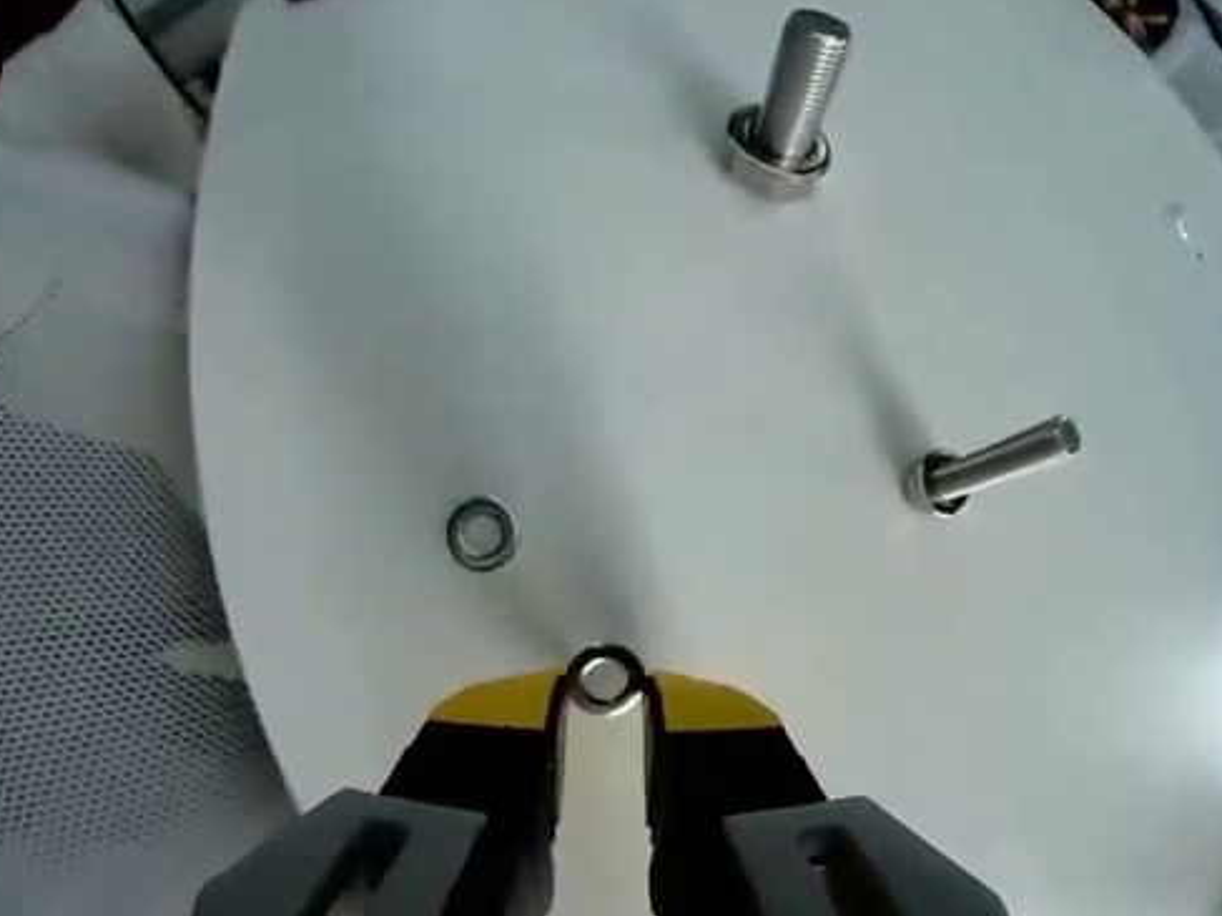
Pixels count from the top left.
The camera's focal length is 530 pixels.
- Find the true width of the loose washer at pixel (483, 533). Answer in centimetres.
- 2 centimetres or so.
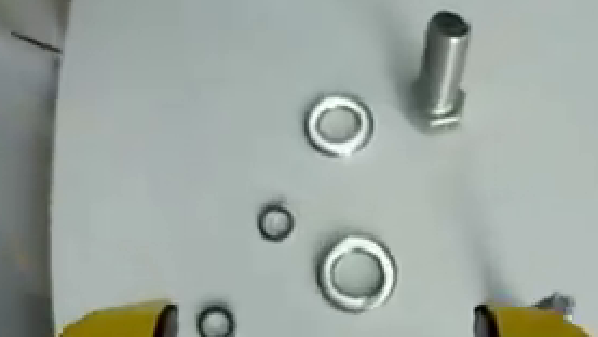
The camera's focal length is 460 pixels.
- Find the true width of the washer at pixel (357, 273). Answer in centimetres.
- 3 centimetres or so.
